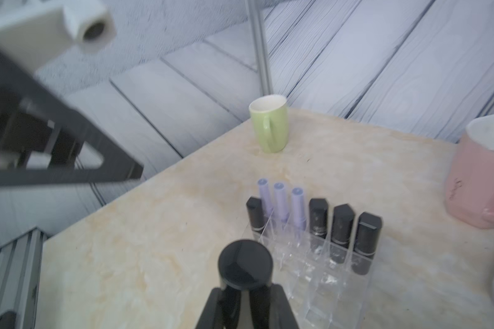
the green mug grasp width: 7.4 centimetres
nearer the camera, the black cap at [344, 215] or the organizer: the black cap
